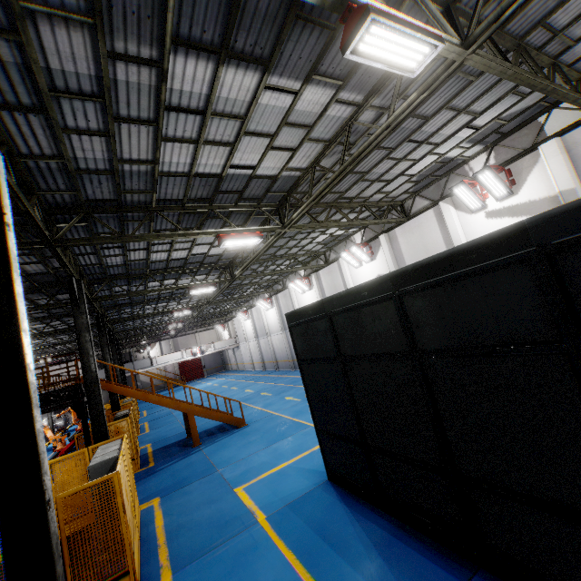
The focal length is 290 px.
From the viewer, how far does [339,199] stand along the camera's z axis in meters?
13.1

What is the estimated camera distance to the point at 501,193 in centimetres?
1141

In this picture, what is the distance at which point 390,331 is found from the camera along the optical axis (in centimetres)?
506

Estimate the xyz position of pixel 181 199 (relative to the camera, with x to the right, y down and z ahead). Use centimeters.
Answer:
(-364, -303, 966)

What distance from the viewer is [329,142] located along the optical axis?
866cm

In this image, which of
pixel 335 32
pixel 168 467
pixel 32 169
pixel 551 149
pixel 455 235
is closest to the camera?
pixel 335 32

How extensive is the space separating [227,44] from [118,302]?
2032 cm

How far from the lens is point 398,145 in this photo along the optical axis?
9.96 meters

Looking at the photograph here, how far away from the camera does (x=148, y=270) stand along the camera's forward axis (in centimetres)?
1575

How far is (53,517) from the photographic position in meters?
3.95

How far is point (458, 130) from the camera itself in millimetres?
9984

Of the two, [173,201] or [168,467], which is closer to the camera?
[173,201]

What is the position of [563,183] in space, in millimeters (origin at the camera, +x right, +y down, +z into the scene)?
(9273, -3626, 9875)

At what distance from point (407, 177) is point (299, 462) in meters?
12.1

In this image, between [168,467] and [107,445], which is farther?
[168,467]

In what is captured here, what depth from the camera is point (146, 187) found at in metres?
8.58

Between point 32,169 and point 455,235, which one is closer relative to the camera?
point 32,169

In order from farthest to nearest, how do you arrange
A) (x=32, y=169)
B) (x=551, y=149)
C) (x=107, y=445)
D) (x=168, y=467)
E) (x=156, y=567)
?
1. (x=168, y=467)
2. (x=551, y=149)
3. (x=107, y=445)
4. (x=32, y=169)
5. (x=156, y=567)

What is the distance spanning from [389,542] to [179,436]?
46.2 feet

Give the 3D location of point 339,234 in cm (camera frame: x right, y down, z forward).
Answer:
(316, -363, 1889)

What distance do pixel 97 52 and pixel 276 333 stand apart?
28.7 meters

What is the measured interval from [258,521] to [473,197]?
13534mm

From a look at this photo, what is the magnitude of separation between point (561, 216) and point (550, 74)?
7.90 m
